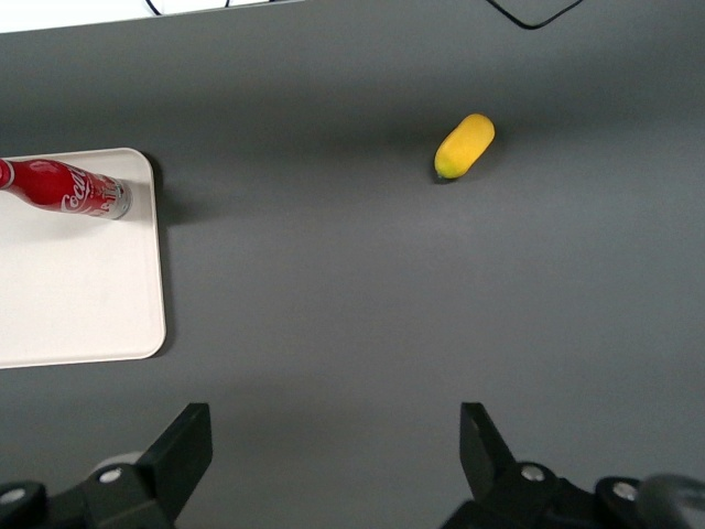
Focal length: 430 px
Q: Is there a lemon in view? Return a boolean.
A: True
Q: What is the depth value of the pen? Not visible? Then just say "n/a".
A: n/a
